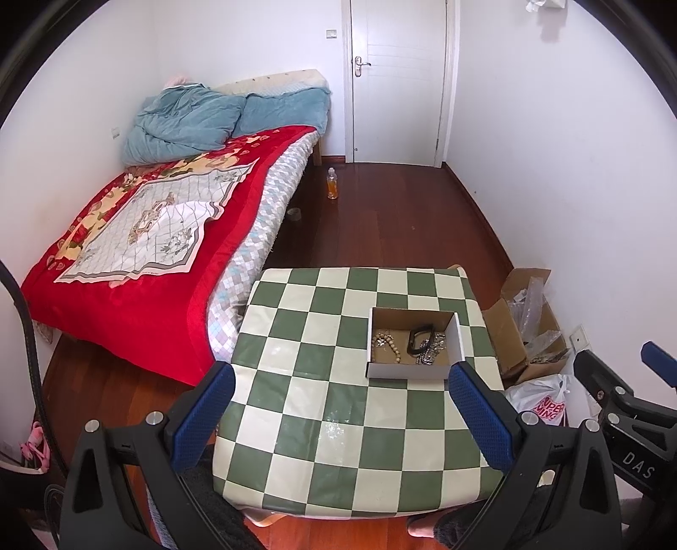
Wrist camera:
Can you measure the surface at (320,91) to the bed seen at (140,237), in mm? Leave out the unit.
1738
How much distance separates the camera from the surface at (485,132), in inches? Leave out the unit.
52.4
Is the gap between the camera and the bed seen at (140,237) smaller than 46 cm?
nope
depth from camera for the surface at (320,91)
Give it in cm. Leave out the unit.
165.0
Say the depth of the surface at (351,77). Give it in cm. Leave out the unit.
165.7
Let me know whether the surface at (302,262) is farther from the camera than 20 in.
yep
